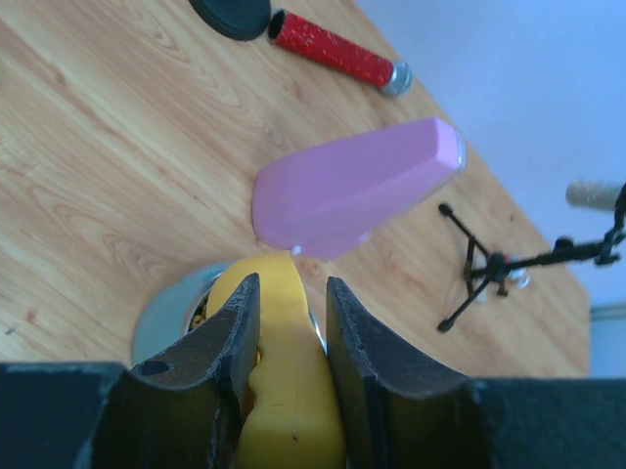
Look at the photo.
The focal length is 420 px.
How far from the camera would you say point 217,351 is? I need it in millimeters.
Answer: 84 millimetres
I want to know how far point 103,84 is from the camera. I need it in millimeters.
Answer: 369 millimetres
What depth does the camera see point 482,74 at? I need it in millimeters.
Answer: 678 millimetres
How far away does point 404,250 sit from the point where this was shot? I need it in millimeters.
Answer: 584 millimetres
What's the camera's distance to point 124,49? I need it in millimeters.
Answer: 391 millimetres
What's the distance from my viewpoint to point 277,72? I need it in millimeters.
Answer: 512 millimetres
